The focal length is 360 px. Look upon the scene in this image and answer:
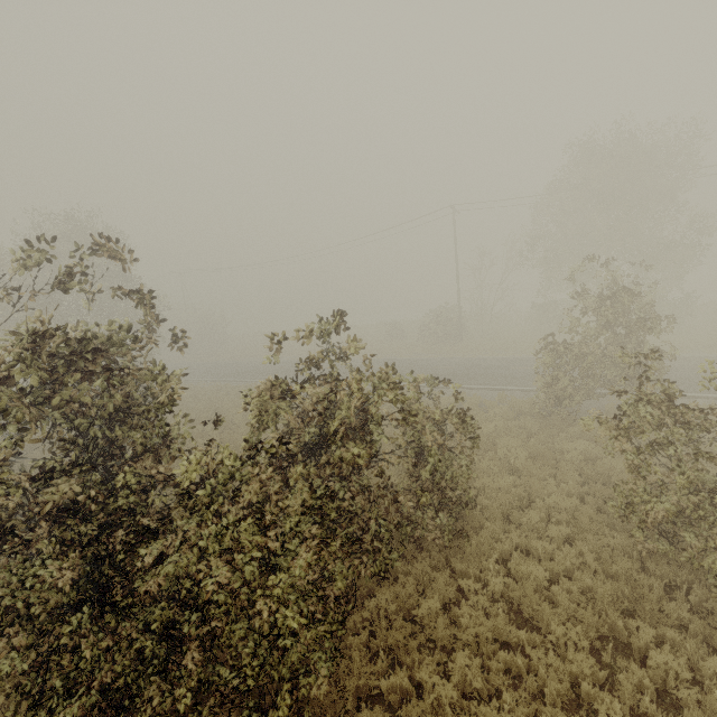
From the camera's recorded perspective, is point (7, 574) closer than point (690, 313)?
Yes

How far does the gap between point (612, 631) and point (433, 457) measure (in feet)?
14.6

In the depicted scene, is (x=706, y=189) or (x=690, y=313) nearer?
(x=690, y=313)

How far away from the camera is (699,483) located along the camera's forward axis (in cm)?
632

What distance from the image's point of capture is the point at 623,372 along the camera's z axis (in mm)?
12984

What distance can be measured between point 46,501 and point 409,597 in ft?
21.2

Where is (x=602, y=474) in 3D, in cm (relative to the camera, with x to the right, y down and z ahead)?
(701, 334, 1031)

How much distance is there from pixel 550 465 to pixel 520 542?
3.76 m

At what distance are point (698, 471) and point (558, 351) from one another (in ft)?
27.1

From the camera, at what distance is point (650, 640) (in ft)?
19.3

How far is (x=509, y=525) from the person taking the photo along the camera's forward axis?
923 cm

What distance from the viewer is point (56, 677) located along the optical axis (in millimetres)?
4504

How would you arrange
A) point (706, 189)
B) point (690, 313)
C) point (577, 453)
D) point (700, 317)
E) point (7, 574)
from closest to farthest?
point (7, 574)
point (577, 453)
point (690, 313)
point (700, 317)
point (706, 189)

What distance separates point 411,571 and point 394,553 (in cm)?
180

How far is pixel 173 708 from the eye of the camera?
495 centimetres

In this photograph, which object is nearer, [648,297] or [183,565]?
[183,565]

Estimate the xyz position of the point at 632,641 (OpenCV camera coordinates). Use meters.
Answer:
(4.41, 4.55, 5.77)

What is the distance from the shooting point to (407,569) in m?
7.96

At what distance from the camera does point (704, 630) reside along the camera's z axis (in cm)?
591

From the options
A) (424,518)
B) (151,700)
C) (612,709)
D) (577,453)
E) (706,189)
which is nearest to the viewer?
(151,700)

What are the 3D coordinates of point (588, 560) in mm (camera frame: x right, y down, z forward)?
(4633, 4070, 7215)

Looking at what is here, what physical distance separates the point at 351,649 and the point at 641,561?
250 inches

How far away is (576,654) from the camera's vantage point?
18.4 feet
